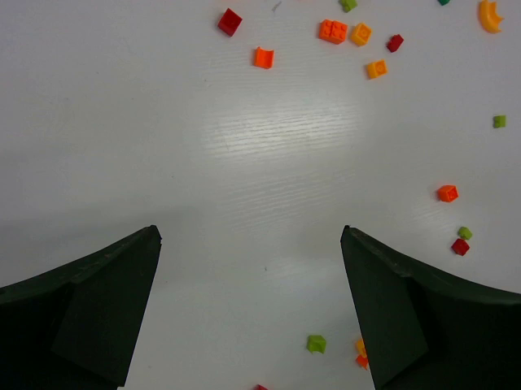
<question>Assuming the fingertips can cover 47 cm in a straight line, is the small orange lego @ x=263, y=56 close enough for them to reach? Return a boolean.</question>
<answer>true</answer>
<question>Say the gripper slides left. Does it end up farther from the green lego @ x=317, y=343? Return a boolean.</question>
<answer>true</answer>
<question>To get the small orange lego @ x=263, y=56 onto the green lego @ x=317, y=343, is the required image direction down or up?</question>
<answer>down</answer>
